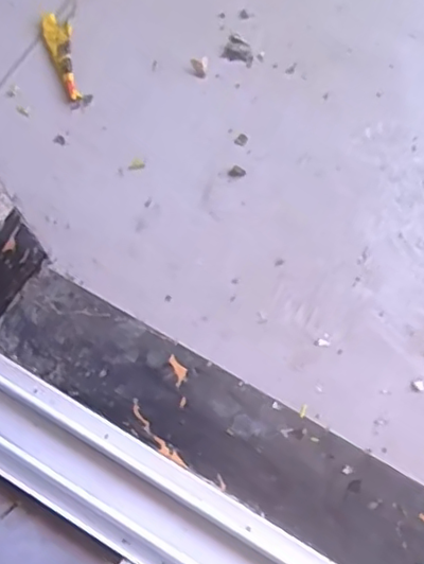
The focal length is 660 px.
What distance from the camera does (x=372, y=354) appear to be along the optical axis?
0.564m

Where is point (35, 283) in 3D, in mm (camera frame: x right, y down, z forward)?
(-156, 2, 589)

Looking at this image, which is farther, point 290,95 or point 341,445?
point 290,95

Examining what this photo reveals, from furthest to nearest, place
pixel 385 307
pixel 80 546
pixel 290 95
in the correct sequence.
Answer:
pixel 290 95, pixel 385 307, pixel 80 546

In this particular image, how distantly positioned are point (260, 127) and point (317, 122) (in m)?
0.056

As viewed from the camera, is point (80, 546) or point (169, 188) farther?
point (169, 188)

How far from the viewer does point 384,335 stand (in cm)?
57.0

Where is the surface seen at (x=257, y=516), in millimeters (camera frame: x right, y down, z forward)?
(36, 187, 514)

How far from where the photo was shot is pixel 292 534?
51.4 cm

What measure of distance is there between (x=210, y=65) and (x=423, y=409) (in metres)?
0.386

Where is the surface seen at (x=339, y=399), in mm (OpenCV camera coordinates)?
(107, 98, 550)

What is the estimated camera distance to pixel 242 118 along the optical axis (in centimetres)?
64.8

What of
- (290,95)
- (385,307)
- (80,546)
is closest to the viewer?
(80,546)

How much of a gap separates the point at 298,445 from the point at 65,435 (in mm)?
192

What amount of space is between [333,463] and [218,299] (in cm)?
17.1

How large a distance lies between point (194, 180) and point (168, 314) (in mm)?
132

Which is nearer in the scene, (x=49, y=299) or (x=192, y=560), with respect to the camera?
(x=192, y=560)

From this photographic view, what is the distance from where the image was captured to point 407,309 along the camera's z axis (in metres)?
0.578

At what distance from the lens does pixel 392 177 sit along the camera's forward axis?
627mm

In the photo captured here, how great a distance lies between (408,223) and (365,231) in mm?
41

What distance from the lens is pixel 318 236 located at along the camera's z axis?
60.2cm

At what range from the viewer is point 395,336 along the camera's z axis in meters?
0.569

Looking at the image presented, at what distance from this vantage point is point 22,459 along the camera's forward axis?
0.532 meters
